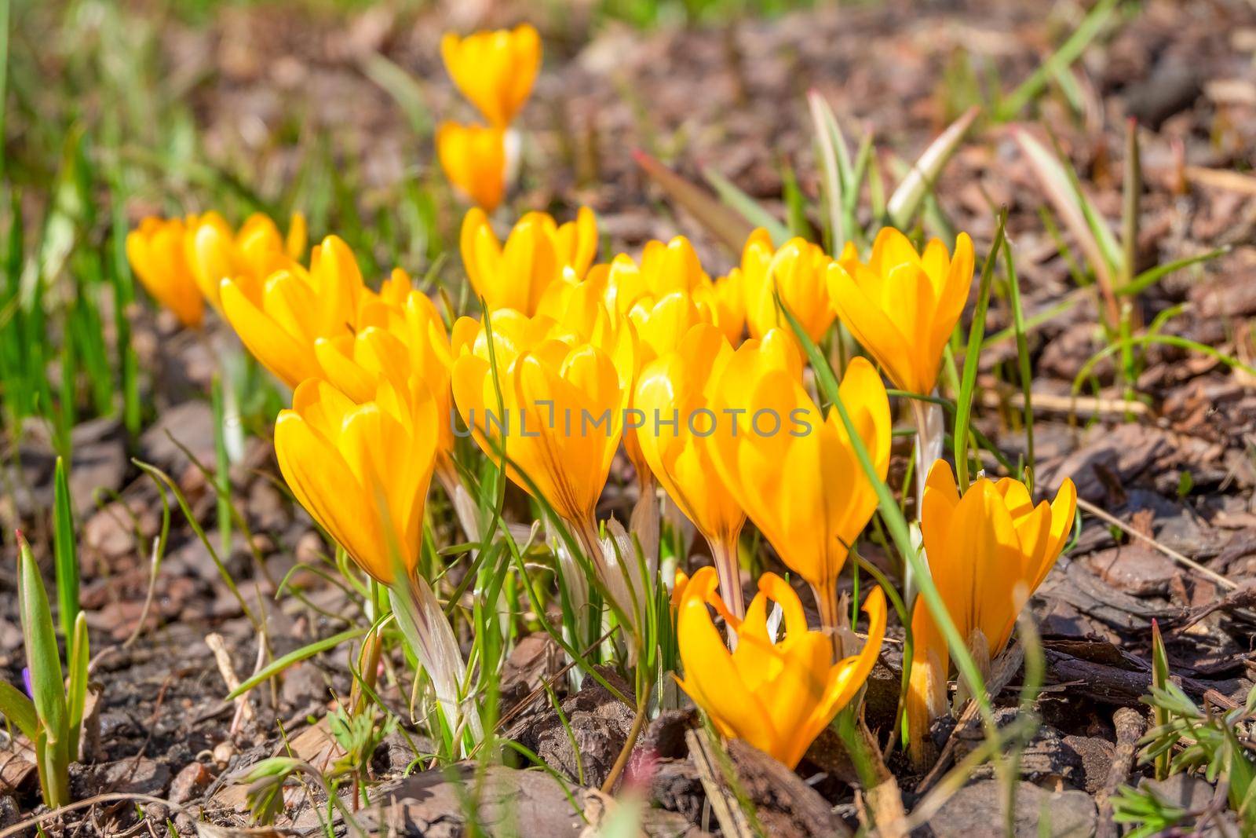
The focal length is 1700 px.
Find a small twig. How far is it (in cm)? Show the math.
Position in the image: (1155, 544)
Endpoints: (1078, 500), (1236, 587)
Size in the image = √((1236 − 1078)² + (587 − 500)²) = 180 px
Real size ≈ 5.3 cm
Distance from the camera = focal length × real size ÷ size in the image = 1700 × 5.3 ÷ 180 = 50.1 cm
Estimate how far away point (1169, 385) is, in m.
0.586
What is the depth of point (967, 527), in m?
0.383
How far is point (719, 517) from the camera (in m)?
0.393
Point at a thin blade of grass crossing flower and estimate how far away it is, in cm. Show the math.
Position in the image: (897, 528)
Endpoints: (776, 298), (998, 739)
Size in the image = √((998 − 776)² + (739 − 298)²) = 494 px
Real size ≈ 10.2 cm
Distance from the camera = focal length × real size ÷ size in the image = 1700 × 10.2 ÷ 494 = 35.1 cm
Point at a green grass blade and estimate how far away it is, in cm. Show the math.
Position in the image: (973, 360)
Endpoints: (960, 492), (1000, 213)
Size in the image = √((1000 − 960)² + (492 − 213)²) = 282 px
Real size ≈ 6.8 cm
Distance from the camera = focal length × real size ÷ size in the image = 1700 × 6.8 ÷ 282 = 41.0 cm
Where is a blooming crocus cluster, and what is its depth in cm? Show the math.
Position in the image: (640, 404)
Endpoints: (135, 238), (1039, 577)
Size in the image = √((1039 − 135)² + (577 − 238)²) = 965 px
Real size ≈ 22.5 cm
Distance from the camera = focal length × real size ÷ size in the image = 1700 × 22.5 ÷ 965 = 39.6 cm
